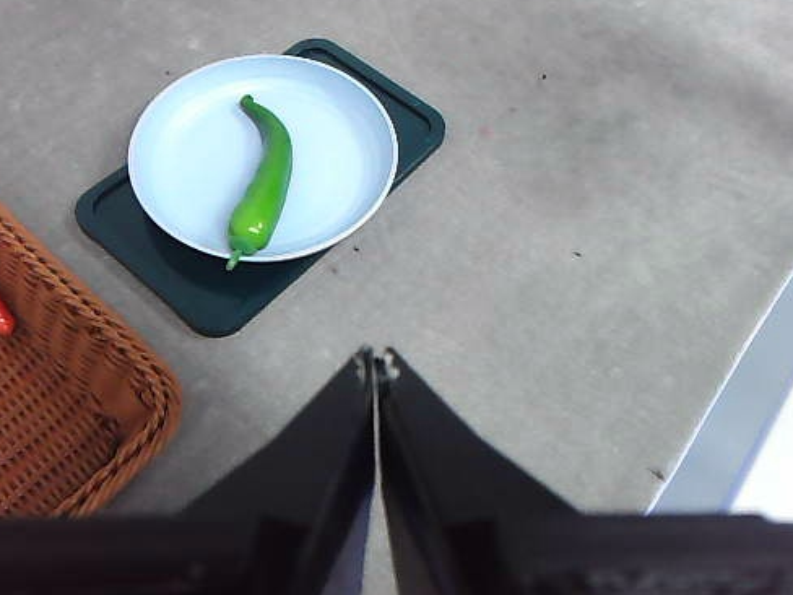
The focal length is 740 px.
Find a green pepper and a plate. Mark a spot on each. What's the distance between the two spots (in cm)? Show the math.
Green pepper: pixel (254, 221), depth: about 52.1 cm
Plate: pixel (195, 148), depth: about 59.1 cm
Gap in the image plane: about 8.3 cm
Depth gap = 59.1 - 52.1 = 7.0 cm
Straight-line distance = sqrt(gap in the image plane^2 + depth gap^2) = sqrt(8.3^2 + 7.0^2) = 10.9 cm
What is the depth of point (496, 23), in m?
0.70
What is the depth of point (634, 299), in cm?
53.4
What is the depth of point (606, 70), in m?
0.67
